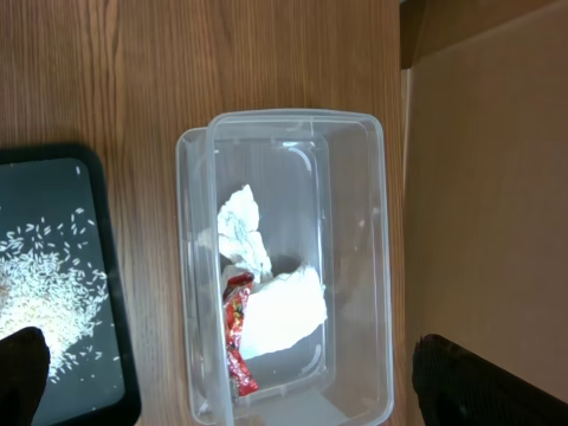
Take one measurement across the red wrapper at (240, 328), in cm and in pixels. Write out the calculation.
Actual span ~ 12.7 cm
Edges: (238, 276), (243, 396)
Apparent span = sqrt((243 - 238)**2 + (396 - 276)**2) = 120 px
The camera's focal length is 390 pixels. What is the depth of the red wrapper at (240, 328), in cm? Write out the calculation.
Depth = focal length * actual span / apparent span = 390 * 12.7 / 120 = 41.3 cm
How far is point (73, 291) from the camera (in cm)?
36.7
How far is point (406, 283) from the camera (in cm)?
56.7
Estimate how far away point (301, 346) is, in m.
0.476
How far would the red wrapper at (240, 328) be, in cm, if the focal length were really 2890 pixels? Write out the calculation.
Depth = focal length * actual span / apparent span = 2890 * 12.7 / 120 = 305.9 cm
